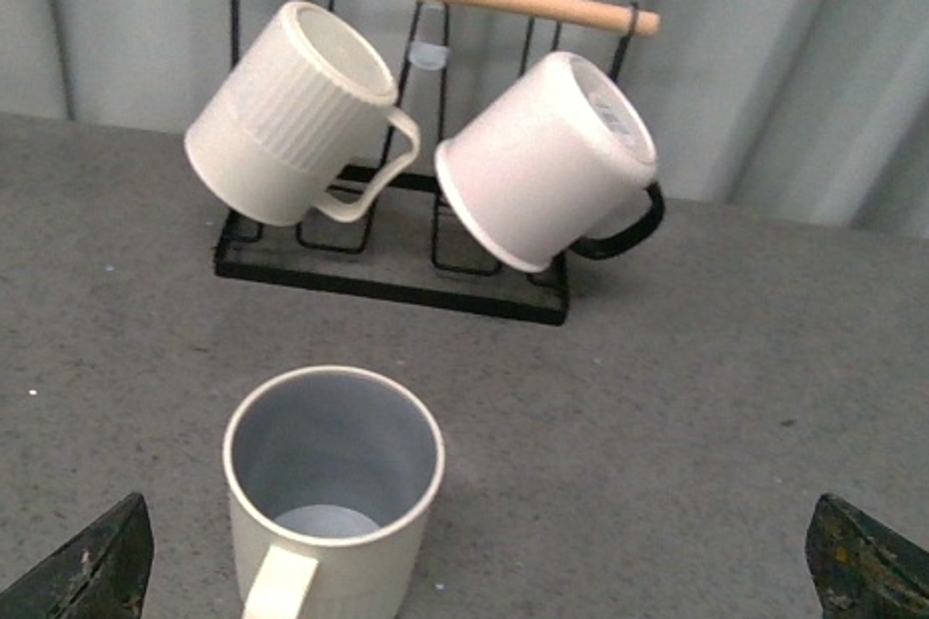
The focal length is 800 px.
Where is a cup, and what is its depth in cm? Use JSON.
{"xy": [333, 447], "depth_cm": 35.4}
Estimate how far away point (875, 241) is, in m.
0.634
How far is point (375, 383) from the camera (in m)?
0.321
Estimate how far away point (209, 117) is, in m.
0.432
